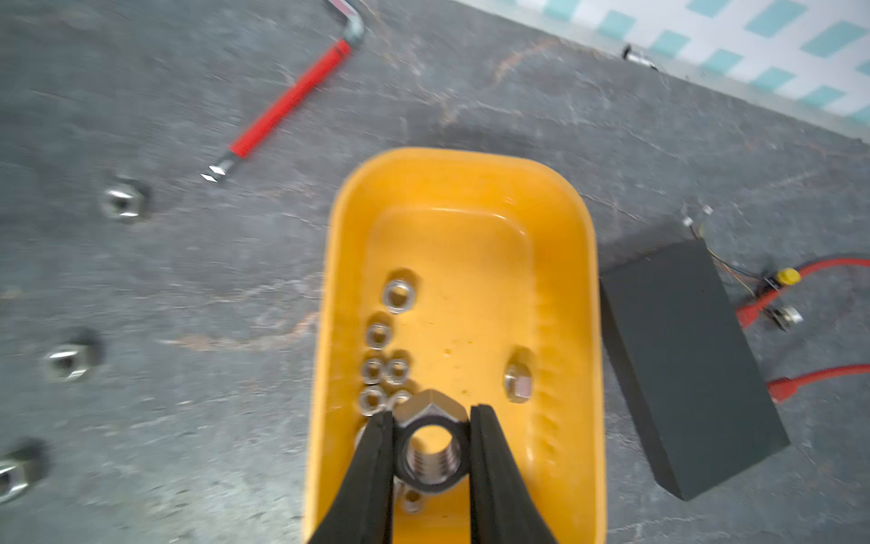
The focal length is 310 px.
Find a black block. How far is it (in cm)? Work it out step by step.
Location: (682, 358)
Edges: (623, 394), (748, 344)
Apparent size = sqrt((748 - 623)^2 + (394 - 344)^2) = 135 px
Physical size: about 10.6 cm
Distance = focal length * physical size / apparent size = 310 * 10.6 / 135 = 24.3 cm
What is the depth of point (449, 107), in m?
0.27
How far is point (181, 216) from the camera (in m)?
0.23
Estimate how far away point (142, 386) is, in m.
0.21
